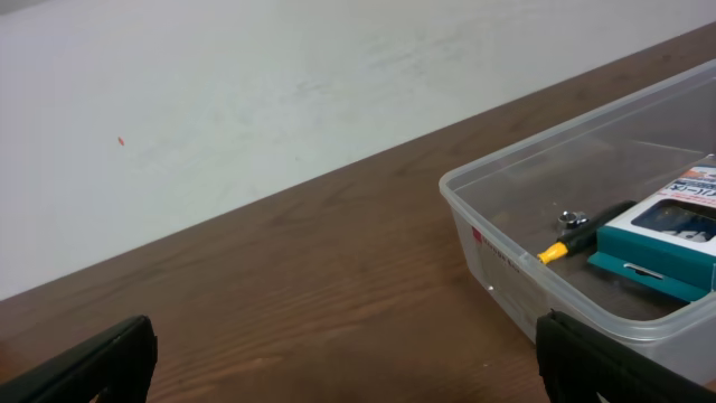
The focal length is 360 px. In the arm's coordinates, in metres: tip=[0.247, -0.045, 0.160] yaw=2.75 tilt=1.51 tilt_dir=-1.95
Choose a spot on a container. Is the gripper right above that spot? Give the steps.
Container: at (602, 160)
Going straight down, the gripper lands: below the image
Offset right in the image ≈ 0.208 m
Offset up in the image ≈ 0.256 m
Image right, in the arm's axes = (cos(yaw), sin(yaw)) = (cos(2.75), sin(2.75)) = (-0.924, 0.382)
Image up, in the arm's axes = (-sin(yaw), cos(yaw)) = (-0.382, -0.924)
Move = offset right * image right + offset up * image up = 0.208 * (-0.924, 0.382) + 0.256 * (-0.382, -0.924) = (-0.290, -0.157) m
Target = tip + move = (0.247, -0.045) + (-0.290, -0.157) = (-0.043, -0.202) m
Length of the move = sqrt((-0.290)^2 + (-0.157)^2) = 0.330 m
Lined up (within 0.02 m)? 0.330 >= 0.02, so no
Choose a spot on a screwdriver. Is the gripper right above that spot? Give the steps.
Screwdriver: at (577, 240)
Going straight down, the gripper lands: below the image
Offset right in the image ≈ 0.151 m
Offset up in the image ≈ 0.187 m
Image right, in the arm's axes = (cos(yaw), sin(yaw)) = (cos(2.75), sin(2.75)) = (-0.924, 0.382)
Image up, in the arm's axes = (-sin(yaw), cos(yaw)) = (-0.382, -0.924)
Move = offset right * image right + offset up * image up = 0.151 * (-0.924, 0.382) + 0.187 * (-0.382, -0.924) = (-0.211, -0.115) m
Target = tip + move = (0.247, -0.045) + (-0.211, -0.115) = (0.036, -0.160) m
Length of the move = sqrt((-0.211)^2 + (-0.115)^2) = 0.240 m
Lined up (within 0.02 m)? 0.240 >= 0.02, so no
